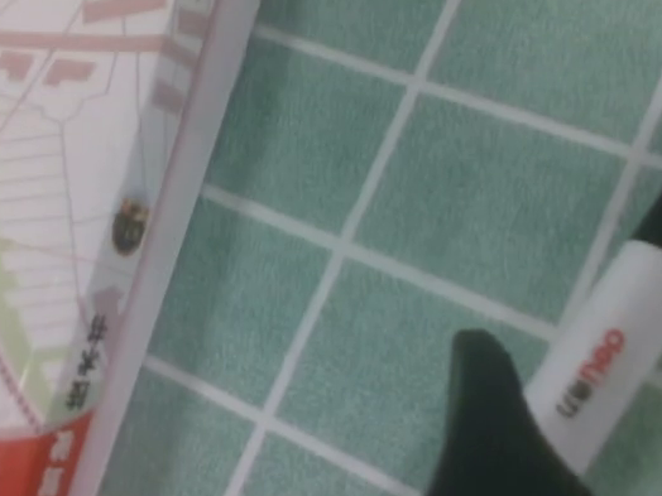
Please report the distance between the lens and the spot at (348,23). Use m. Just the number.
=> 0.188
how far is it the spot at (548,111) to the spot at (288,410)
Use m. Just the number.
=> 0.089
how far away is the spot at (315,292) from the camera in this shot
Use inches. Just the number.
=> 6.9
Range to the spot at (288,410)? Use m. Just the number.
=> 0.169
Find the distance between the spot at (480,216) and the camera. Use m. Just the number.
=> 0.171
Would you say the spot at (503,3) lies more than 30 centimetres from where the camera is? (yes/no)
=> No.
